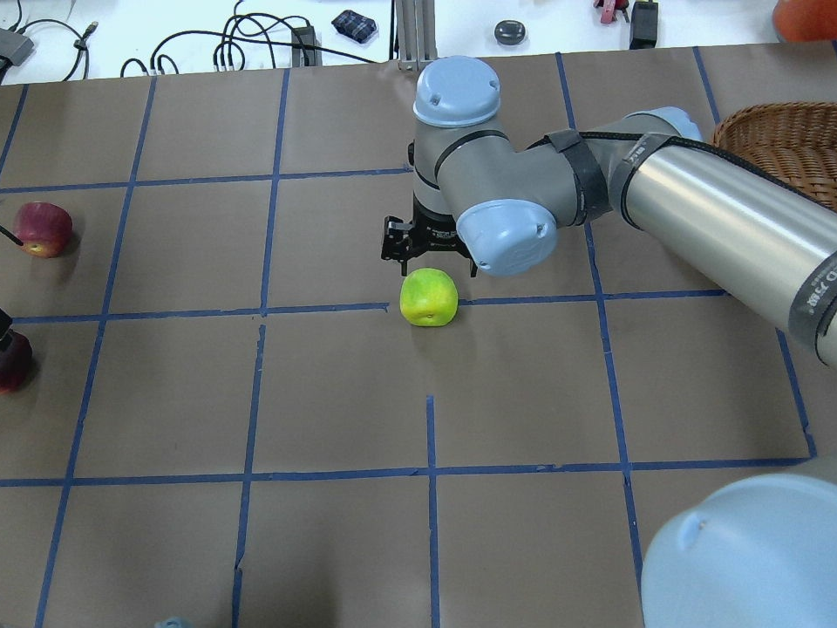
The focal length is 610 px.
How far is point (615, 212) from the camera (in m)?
0.525
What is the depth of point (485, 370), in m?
0.834
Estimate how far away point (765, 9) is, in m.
1.188
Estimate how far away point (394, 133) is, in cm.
102.0
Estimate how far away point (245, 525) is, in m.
0.770
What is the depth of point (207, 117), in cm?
105.1
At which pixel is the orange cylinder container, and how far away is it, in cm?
(793, 21), 110.8 cm
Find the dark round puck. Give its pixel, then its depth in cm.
(509, 31), 117.8 cm
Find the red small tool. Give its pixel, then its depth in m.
(607, 9), 1.203 m
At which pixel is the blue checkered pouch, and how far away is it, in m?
(360, 28), 1.208 m
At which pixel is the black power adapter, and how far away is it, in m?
(644, 15), 1.176 m
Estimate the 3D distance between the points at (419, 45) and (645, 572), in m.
0.956
